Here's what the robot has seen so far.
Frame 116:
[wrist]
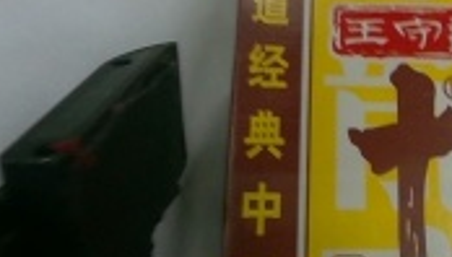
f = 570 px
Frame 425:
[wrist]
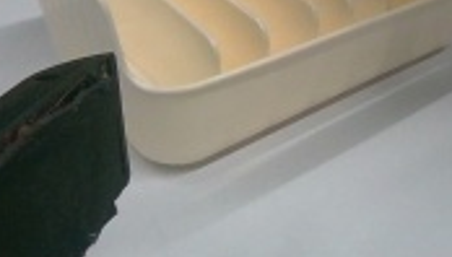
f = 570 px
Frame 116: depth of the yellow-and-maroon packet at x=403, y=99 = 8 cm.
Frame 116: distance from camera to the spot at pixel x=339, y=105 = 9 cm.
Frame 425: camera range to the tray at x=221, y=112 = 25 cm.
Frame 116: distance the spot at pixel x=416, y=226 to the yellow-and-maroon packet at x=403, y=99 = 2 cm.
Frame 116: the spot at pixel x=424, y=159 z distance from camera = 8 cm.
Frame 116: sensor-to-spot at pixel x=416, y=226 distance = 8 cm.
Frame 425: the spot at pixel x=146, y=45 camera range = 29 cm.
